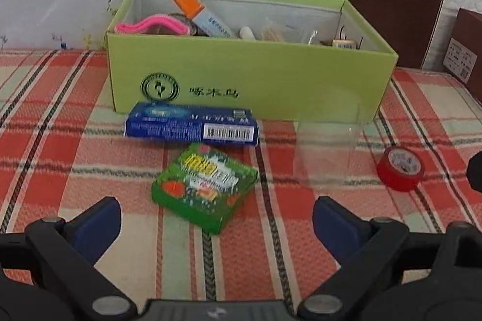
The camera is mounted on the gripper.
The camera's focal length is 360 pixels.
Would denying that the red tape roll is to the left of the small green packet @ 205,186 be a mistake?

No

Which way should I slide the crop box to centre the red tape roll, left or right?

Right

